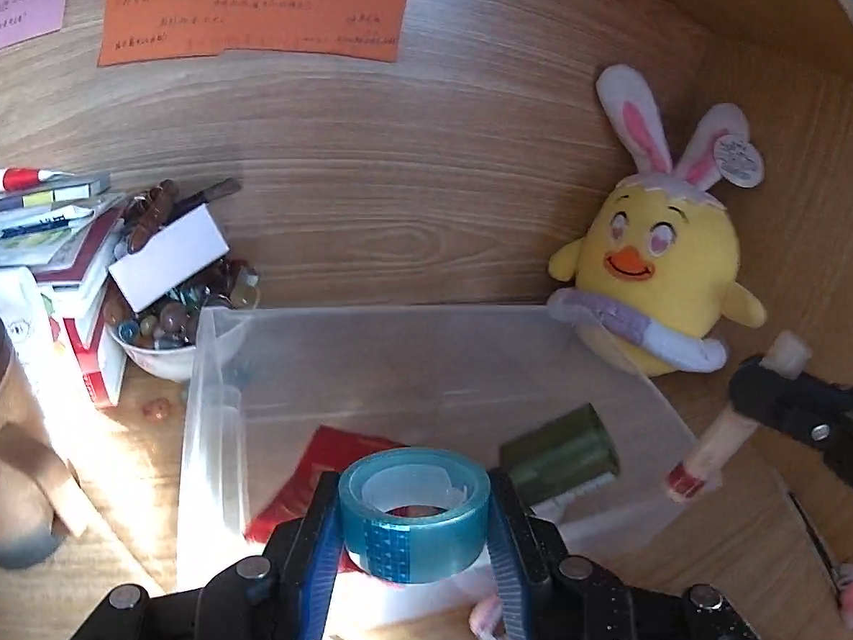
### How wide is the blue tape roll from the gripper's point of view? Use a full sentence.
To fit around the blue tape roll, the fingers should spread 3.5 centimetres.

